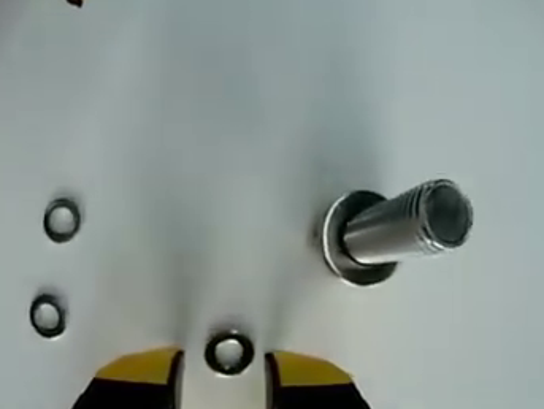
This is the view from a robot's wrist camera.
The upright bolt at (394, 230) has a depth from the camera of 9.0 cm.
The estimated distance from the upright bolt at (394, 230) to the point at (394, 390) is 8.8 cm.
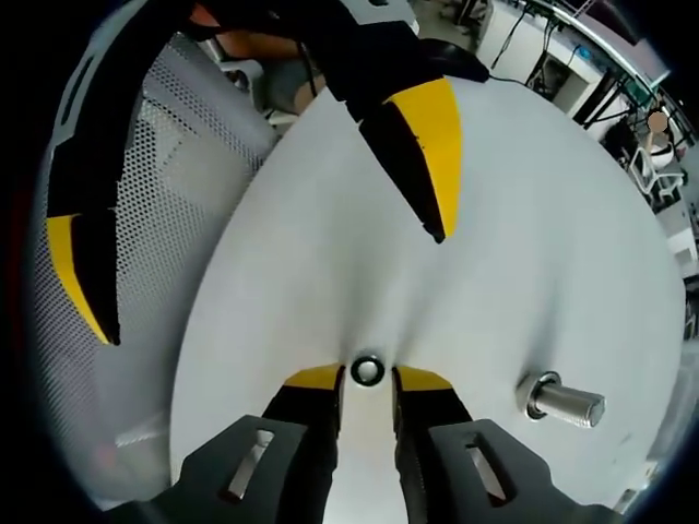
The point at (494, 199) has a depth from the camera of 14.5 cm.
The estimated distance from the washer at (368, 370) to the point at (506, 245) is 12.2 cm.
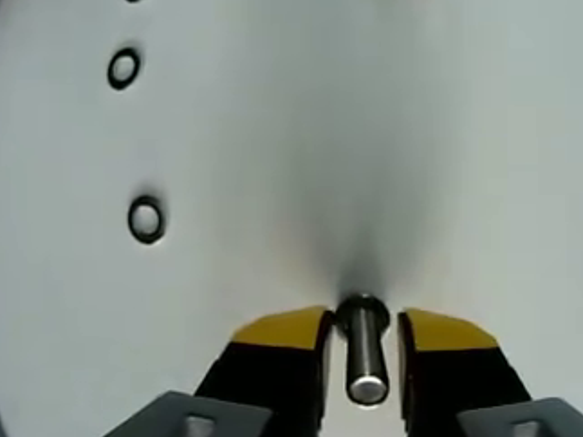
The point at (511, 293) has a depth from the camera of 12.3 cm.
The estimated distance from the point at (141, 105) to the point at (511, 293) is 16.1 cm.
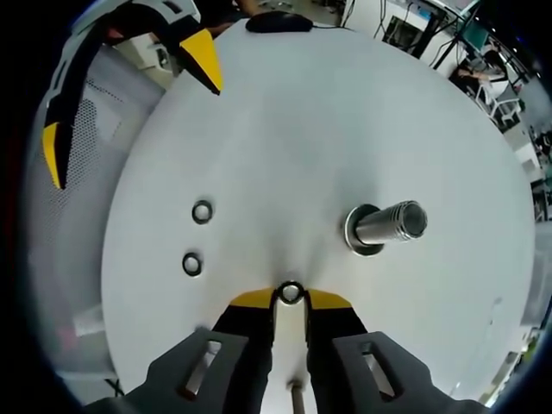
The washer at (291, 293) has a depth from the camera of 12.0 cm.
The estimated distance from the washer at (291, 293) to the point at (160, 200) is 13.3 cm.
